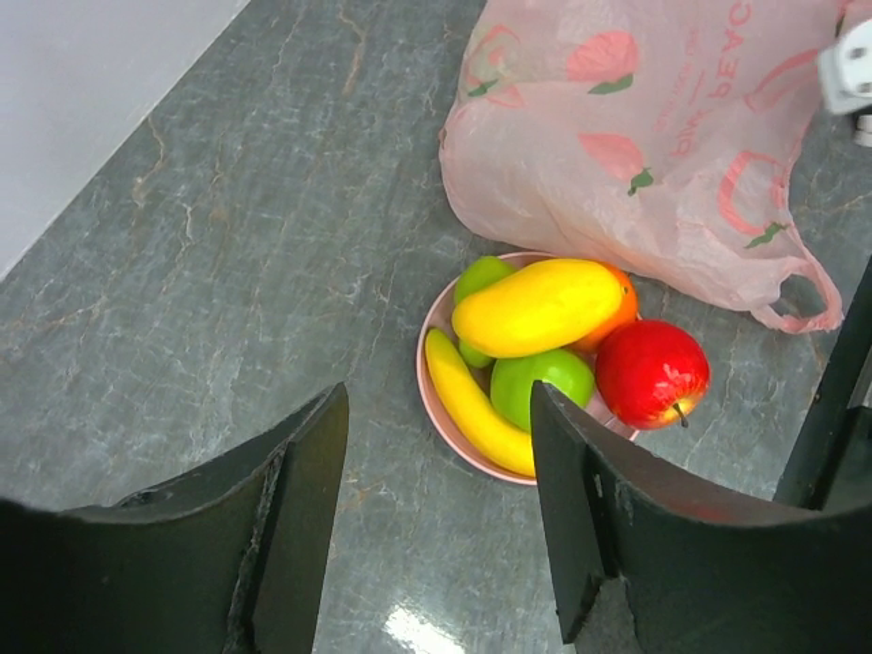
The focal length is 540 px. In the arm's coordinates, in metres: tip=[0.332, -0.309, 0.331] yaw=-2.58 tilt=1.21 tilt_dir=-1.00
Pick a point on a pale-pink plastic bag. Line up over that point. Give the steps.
Pale-pink plastic bag: at (624, 132)
Where the gripper would land: (461, 473)
Offset right in the picture ≈ 0.130 m
Offset up in the picture ≈ 0.239 m
Picture right, in the arm's axes = (cos(yaw), sin(yaw)) = (cos(-2.58), sin(-2.58)) = (-0.846, -0.533)
Picture up, in the arm's axes = (-sin(yaw), cos(yaw)) = (0.533, -0.846)
Move = offset right · picture right + offset up · picture up = 0.130 · (-0.846, -0.533) + 0.239 · (0.533, -0.846) = (0.017, -0.271) m
New position = tip + move = (0.332, -0.309) + (0.017, -0.271) = (0.349, -0.580) m
Length of the move = √(0.017² + (-0.271)²) = 0.272 m
Lined up to begin with (within 0.02 m)? 0.272 ≥ 0.02, so no
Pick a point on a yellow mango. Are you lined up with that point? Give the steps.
Yellow mango: at (555, 300)
Where the gripper would land: (461, 473)
Offset right in the picture ≈ 0.068 m
Offset up in the picture ≈ 0.104 m
Picture right, in the arm's axes = (cos(yaw), sin(yaw)) = (cos(-2.58), sin(-2.58)) = (-0.846, -0.533)
Picture up, in the arm's axes = (-sin(yaw), cos(yaw)) = (0.533, -0.846)
Move = offset right · picture right + offset up · picture up = 0.068 · (-0.846, -0.533) + 0.104 · (0.533, -0.846) = (-0.002, -0.124) m
New position = tip + move = (0.332, -0.309) + (-0.002, -0.124) = (0.330, -0.433) m
Length of the move = √((-0.002)² + (-0.124)²) = 0.124 m
Lined up (within 0.02 m)? 0.124 ≥ 0.02, so no
